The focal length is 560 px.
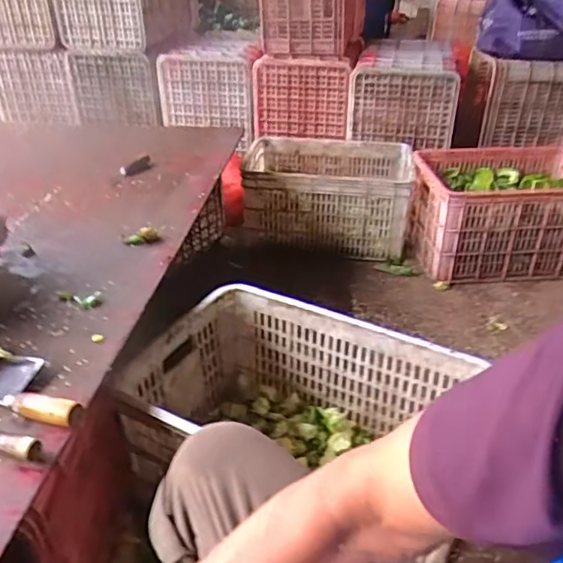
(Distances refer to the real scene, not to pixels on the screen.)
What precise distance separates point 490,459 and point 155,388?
0.740m

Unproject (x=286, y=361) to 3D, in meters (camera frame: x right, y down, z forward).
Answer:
(0.009, 0.155, 1.081)

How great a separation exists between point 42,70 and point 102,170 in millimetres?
915

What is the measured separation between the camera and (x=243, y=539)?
1.227ft

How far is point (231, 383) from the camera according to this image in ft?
3.664

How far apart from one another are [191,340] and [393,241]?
813mm

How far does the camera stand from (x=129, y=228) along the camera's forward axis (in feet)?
3.612

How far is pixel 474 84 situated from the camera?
1.947m

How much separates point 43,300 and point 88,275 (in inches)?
3.74

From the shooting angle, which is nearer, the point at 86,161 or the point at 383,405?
the point at 383,405

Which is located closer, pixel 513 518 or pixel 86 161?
pixel 513 518

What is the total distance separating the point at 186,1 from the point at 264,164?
884 millimetres

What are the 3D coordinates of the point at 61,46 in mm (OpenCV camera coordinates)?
(-787, -841, 2000)

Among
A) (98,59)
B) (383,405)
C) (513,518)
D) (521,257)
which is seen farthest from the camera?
(98,59)

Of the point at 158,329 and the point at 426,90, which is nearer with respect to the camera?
the point at 158,329

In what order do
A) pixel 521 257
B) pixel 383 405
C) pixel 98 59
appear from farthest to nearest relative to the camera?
1. pixel 98 59
2. pixel 521 257
3. pixel 383 405

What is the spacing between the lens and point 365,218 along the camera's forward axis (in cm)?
159.9

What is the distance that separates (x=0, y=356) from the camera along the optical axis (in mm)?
781

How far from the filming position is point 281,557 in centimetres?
35.7

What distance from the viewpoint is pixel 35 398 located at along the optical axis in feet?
2.242

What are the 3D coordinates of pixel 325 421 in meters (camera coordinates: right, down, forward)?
(0.082, 0.260, 1.037)

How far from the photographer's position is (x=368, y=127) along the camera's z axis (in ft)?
5.601

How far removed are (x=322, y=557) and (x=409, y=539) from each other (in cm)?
5.7
